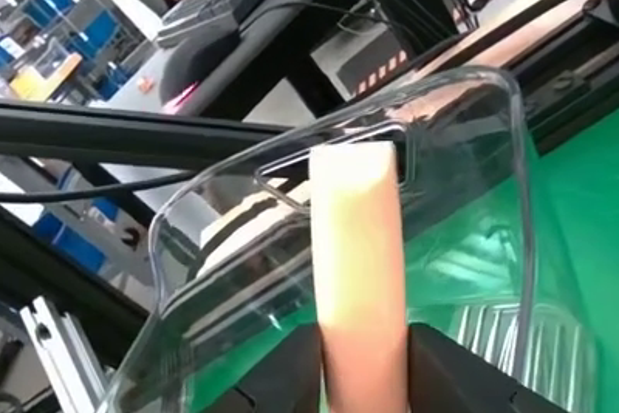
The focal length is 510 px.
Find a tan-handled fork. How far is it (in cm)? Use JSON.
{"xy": [356, 259], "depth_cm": 9.4}
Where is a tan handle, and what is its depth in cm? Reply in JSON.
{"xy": [356, 367], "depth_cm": 9.6}
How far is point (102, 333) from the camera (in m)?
0.300
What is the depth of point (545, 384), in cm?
18.0
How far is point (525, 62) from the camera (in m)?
0.290
